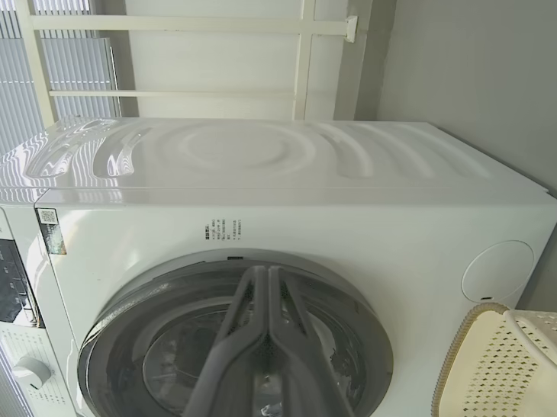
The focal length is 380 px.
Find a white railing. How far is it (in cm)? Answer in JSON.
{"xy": [305, 25], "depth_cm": 105.4}
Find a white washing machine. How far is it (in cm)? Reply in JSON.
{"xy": [115, 223], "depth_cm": 44.0}
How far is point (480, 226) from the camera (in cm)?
47.0
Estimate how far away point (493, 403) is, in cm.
55.9
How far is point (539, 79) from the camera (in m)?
0.54
